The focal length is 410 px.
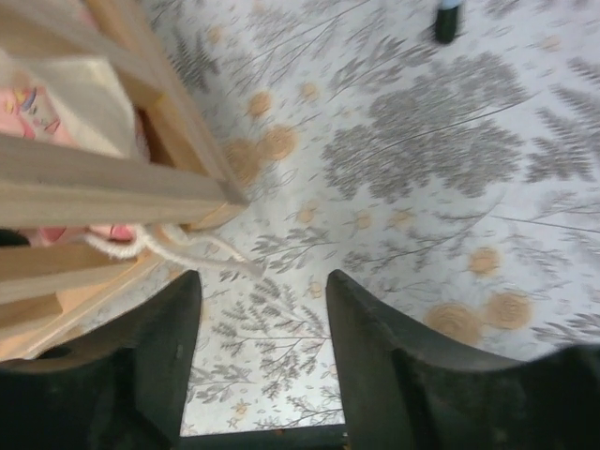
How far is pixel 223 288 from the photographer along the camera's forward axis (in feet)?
1.192

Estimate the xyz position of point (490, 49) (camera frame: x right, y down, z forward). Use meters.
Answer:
(0.140, -0.130, 0.311)

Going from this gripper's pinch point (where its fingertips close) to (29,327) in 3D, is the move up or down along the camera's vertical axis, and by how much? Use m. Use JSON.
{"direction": "down", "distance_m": 0.046}

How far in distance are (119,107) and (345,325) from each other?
0.120 meters

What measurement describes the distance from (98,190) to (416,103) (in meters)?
0.262

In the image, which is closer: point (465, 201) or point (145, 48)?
point (145, 48)

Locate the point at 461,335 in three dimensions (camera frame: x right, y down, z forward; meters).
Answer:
(0.121, 0.083, 0.315)

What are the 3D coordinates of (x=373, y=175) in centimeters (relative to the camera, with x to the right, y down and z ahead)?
(5.8, -3.9, 33.2)

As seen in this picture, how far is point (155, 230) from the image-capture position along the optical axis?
7.78 inches

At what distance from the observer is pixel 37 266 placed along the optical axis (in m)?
0.179

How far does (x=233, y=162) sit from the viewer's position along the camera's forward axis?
1.185 ft

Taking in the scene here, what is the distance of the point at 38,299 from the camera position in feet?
0.820

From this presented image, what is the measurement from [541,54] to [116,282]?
333mm

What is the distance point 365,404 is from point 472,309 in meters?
0.245

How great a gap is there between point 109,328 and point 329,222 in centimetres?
26.4

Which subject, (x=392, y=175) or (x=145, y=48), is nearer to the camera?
(x=145, y=48)

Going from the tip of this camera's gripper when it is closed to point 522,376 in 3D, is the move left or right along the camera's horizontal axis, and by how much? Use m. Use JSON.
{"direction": "right", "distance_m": 0.037}

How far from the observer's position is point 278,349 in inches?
13.80

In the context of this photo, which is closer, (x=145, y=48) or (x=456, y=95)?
(x=145, y=48)

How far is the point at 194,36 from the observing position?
372mm

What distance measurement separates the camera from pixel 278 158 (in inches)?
13.82

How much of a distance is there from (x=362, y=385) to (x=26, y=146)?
0.364 feet

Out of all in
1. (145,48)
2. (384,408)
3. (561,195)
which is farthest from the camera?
(561,195)

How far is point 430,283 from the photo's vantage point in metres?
0.321

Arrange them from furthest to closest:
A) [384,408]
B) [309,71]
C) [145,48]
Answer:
[309,71] → [145,48] → [384,408]

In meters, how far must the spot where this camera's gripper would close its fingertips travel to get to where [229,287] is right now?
0.223

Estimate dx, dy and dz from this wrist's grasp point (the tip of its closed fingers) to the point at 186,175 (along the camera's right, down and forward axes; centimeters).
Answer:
(-4.3, -4.5, 5.0)
